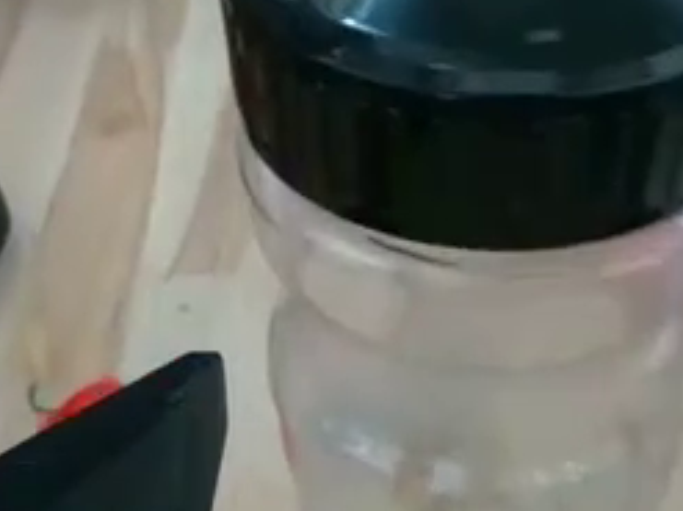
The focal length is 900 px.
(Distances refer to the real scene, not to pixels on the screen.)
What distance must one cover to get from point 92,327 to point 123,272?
0.03 metres

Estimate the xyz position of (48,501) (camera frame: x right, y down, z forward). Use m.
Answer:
(-0.022, 0.019, 0.071)

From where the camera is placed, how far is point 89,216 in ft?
1.26

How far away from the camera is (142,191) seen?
39.3 centimetres

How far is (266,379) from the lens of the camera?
0.32m

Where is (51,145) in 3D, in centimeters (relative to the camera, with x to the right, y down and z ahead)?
(-13.0, -5.0, 42.1)

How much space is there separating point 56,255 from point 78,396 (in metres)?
0.10

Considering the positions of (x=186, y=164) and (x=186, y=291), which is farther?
(x=186, y=164)

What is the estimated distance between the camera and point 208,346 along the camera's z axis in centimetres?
33.0

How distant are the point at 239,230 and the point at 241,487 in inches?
4.65

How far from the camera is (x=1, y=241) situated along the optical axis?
1.180ft

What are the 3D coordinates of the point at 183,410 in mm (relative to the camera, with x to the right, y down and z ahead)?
(-15, 15, 92)

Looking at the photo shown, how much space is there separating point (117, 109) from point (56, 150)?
0.04 metres

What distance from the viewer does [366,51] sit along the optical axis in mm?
83

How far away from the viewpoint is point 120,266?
1.188 ft

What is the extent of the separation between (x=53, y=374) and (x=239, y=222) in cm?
9.5

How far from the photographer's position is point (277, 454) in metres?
0.29

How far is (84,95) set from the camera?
1.471ft
